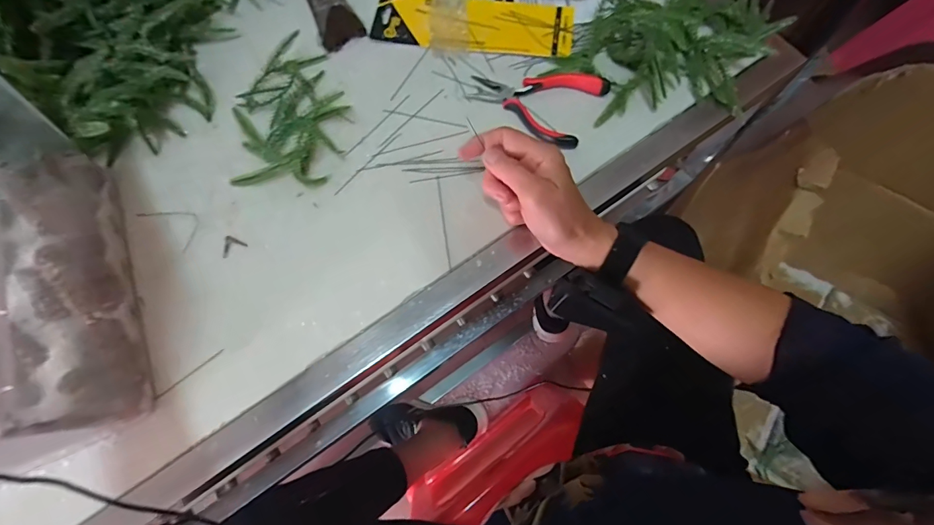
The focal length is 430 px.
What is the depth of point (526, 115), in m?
0.431
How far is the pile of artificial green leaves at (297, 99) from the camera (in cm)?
42.8
